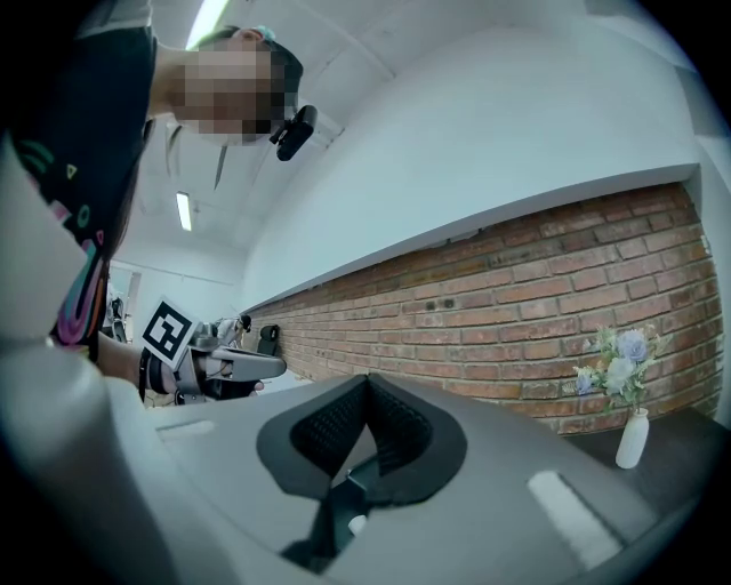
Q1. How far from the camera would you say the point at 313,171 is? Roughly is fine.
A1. roughly 138 centimeters

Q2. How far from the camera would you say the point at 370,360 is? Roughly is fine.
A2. roughly 76 centimeters

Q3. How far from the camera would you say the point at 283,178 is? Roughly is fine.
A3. roughly 200 centimeters

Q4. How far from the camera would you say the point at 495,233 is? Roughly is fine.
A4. roughly 48 centimeters

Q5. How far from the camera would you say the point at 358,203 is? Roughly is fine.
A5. roughly 79 centimeters

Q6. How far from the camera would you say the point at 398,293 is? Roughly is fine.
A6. roughly 72 centimeters

